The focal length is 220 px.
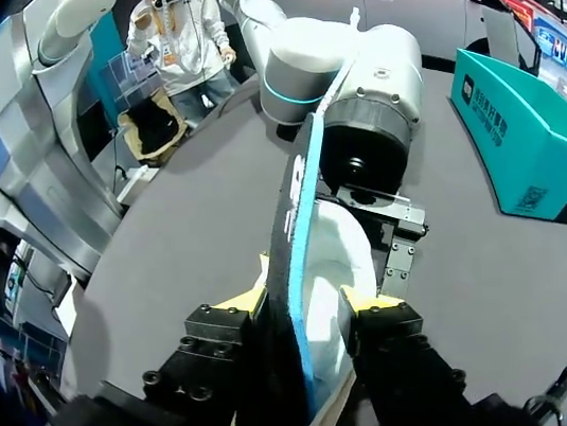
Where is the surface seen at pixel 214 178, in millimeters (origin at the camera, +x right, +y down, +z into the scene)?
(-114, -56, 357)

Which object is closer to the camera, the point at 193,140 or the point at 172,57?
the point at 193,140

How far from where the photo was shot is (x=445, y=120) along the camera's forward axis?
33.6 cm

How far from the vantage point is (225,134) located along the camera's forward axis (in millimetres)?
447

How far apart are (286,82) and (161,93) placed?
6.389ft

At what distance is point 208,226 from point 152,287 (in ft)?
0.388

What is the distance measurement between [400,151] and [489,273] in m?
0.190

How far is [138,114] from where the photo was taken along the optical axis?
1.527 metres

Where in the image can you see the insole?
(296, 249)

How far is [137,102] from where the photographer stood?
1535mm

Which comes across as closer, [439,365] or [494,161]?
[439,365]

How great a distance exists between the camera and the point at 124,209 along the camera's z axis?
0.762 meters

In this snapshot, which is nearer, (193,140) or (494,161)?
(494,161)

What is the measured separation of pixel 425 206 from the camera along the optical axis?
0.779ft

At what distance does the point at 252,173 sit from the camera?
343 mm

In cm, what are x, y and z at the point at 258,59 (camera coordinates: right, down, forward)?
(-4.9, -25.9, 31.8)

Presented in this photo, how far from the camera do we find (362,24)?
1525 millimetres

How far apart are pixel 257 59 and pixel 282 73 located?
122 mm
